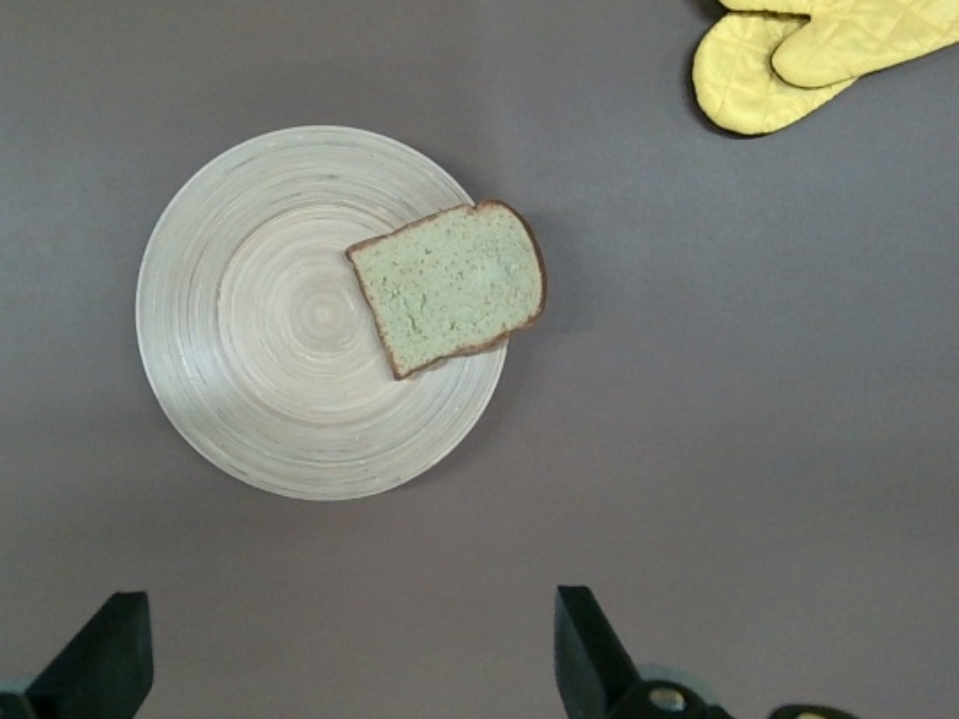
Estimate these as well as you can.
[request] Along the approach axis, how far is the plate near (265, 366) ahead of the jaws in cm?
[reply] 42.0
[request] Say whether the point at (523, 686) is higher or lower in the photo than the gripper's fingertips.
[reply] lower
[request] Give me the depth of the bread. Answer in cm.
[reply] 52.7
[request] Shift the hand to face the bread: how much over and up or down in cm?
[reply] 5.2 right, 7.7 up
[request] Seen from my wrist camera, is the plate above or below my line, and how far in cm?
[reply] 0.6 up
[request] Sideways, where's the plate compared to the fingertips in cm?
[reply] 10.4 left
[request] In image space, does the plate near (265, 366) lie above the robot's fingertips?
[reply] yes
